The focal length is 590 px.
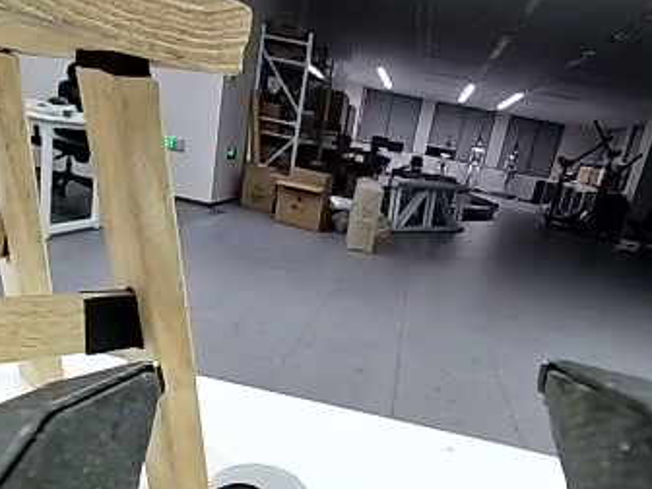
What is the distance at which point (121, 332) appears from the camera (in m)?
0.258

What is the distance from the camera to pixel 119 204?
254mm

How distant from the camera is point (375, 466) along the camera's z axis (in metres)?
0.370

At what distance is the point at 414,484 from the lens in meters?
0.358

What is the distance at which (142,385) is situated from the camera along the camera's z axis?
9.5cm

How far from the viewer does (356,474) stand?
1.178 feet

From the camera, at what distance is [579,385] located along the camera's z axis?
0.277 feet

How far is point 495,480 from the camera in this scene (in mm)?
375

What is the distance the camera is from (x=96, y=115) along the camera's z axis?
0.250 m

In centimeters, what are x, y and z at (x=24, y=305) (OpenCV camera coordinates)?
(-11.4, 2.4, 23.0)
